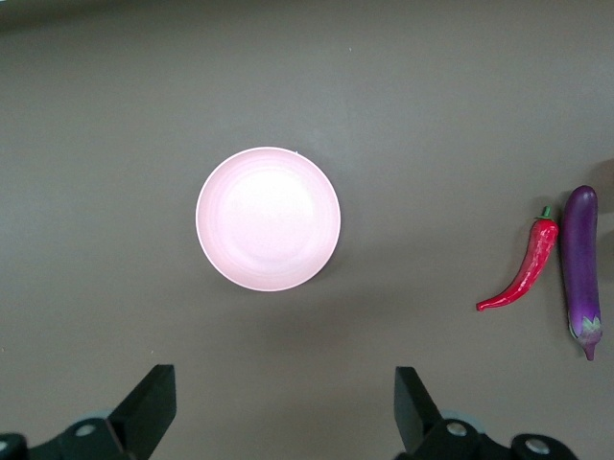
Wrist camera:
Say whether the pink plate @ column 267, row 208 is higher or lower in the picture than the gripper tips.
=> higher
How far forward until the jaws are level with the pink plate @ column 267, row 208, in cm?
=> 36.6 cm
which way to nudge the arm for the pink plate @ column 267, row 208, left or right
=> left
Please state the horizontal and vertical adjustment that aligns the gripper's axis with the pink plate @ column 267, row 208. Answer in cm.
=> left by 5.0 cm, up by 6.7 cm
